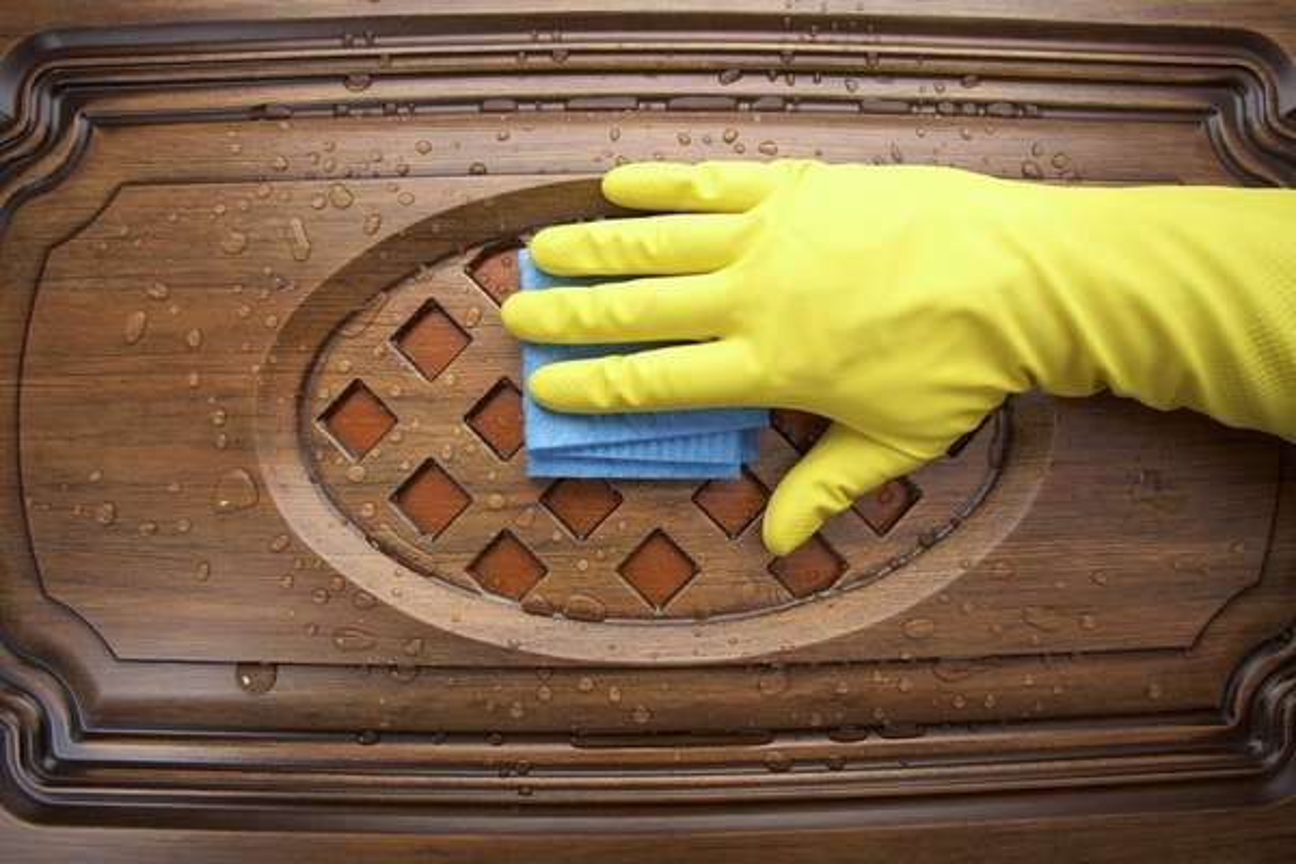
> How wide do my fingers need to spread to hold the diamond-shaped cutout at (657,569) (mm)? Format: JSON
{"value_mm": 23}
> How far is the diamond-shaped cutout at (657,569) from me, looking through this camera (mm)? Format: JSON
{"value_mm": 569}
